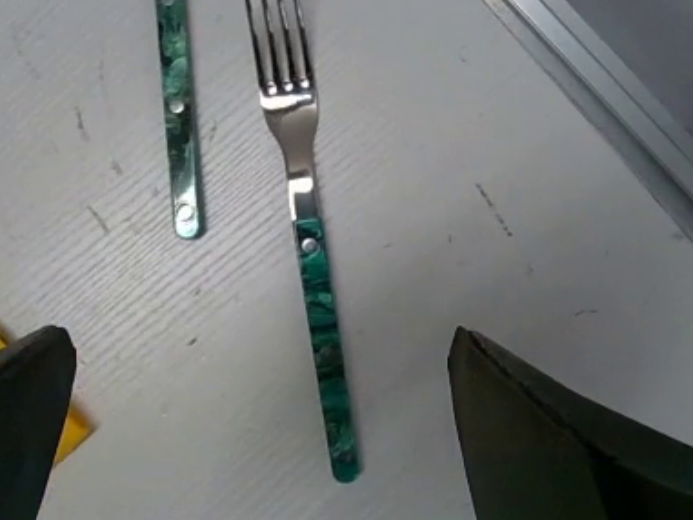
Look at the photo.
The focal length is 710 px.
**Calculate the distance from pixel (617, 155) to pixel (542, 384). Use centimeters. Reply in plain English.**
In the real scene, pixel (617, 155) and pixel (542, 384) are separated by 22.5 cm, point to point.

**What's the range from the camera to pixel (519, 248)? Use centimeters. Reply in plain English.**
The range from the camera to pixel (519, 248) is 31.2 cm.

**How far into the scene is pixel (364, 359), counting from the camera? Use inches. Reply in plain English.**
The z-distance from the camera to pixel (364, 359) is 12.3 in.

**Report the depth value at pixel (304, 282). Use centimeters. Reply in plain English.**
The depth of pixel (304, 282) is 30.5 cm.

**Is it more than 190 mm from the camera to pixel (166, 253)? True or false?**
True

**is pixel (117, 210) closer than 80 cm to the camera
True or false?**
True

